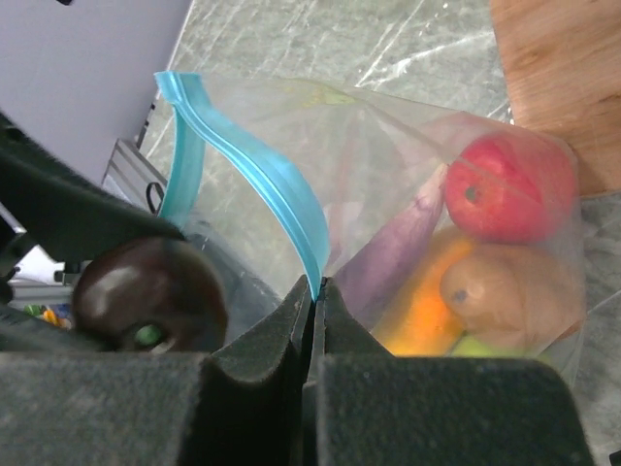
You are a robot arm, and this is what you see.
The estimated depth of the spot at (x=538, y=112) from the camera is 289 mm.
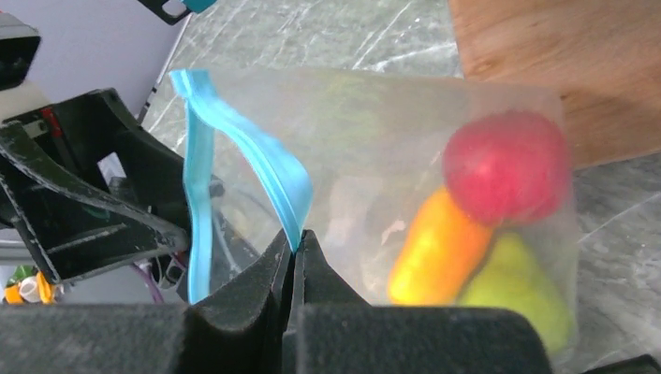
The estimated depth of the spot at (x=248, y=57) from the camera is 572 mm.
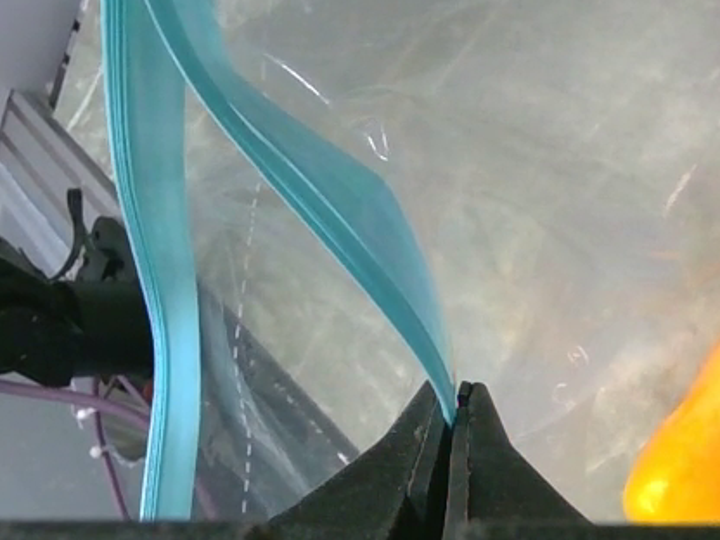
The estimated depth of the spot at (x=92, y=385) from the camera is 595 mm.
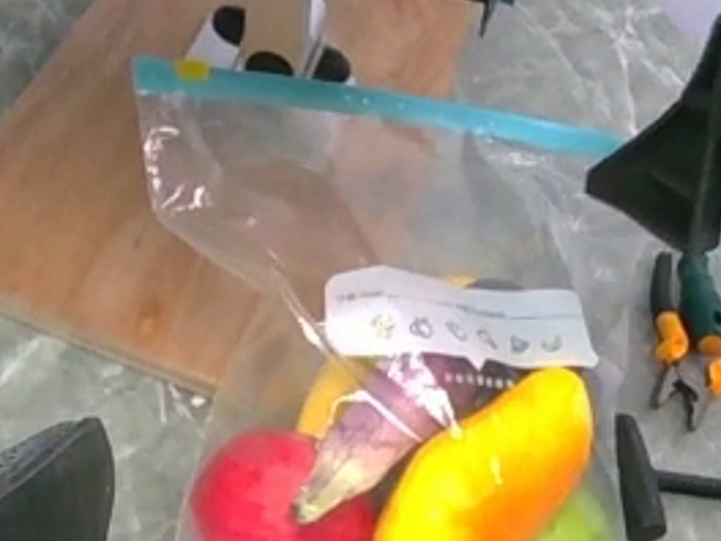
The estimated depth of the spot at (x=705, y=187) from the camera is 473 mm.
